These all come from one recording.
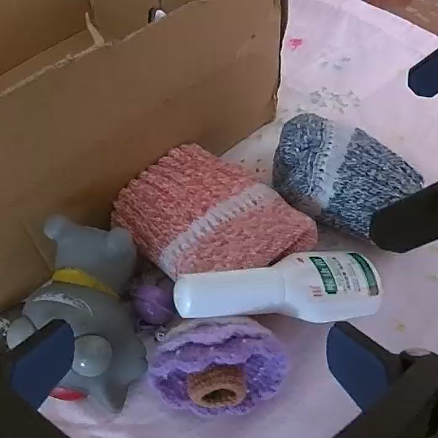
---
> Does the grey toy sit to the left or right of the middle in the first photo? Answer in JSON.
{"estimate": "left"}
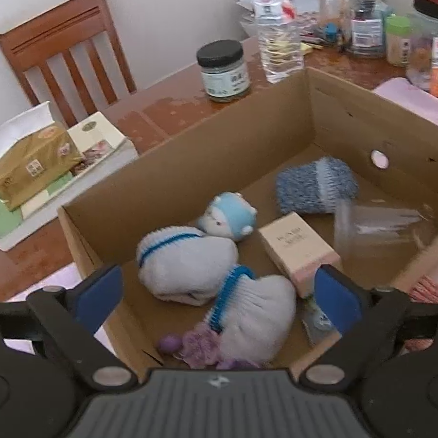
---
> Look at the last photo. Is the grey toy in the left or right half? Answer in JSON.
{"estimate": "right"}
